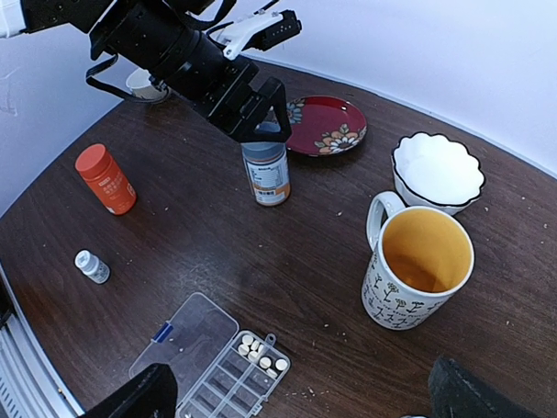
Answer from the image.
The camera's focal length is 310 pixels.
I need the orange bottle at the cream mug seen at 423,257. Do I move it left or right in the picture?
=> right
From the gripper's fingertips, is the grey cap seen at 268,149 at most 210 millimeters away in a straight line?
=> Nope
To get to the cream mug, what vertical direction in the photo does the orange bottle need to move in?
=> down
